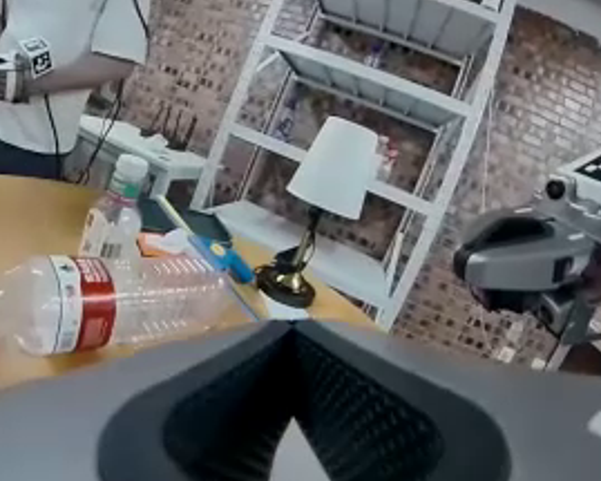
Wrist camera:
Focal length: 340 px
[INFO] plastic bottle position in the image: (x=99, y=300)
